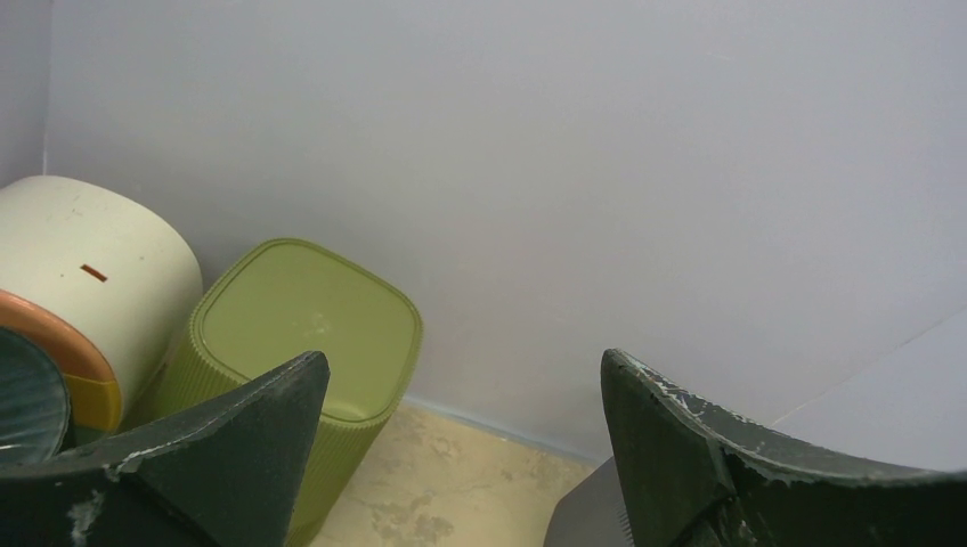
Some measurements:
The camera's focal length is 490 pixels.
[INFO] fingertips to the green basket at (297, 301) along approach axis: 0.223m
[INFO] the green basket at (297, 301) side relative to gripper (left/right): Left
